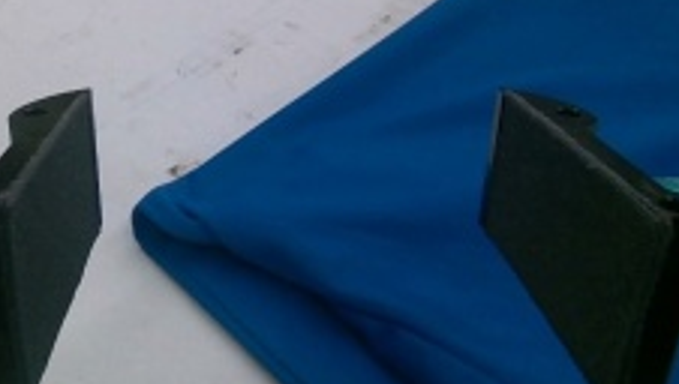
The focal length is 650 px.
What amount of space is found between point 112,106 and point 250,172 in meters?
0.071

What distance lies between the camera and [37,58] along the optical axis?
278mm

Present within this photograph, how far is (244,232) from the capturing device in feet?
0.735

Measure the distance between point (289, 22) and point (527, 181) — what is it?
0.228 meters

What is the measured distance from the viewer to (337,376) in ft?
0.661

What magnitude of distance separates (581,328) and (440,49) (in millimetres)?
226

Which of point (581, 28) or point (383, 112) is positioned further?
point (581, 28)

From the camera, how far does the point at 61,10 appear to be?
30.2 centimetres

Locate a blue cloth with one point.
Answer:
[557, 85]

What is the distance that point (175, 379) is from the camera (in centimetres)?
19.6

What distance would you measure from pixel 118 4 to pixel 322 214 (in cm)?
16.2

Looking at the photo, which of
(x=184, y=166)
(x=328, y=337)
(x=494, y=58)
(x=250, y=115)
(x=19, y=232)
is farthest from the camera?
(x=494, y=58)

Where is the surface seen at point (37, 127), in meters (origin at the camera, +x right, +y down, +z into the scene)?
(-0.042, -0.009, 0.085)

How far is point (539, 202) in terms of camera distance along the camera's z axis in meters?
0.100

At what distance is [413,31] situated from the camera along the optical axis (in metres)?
0.305

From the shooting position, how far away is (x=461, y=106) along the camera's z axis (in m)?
0.279

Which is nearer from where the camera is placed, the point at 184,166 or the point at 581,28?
the point at 184,166

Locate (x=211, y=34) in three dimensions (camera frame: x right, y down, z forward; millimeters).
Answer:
(-61, -75, 300)
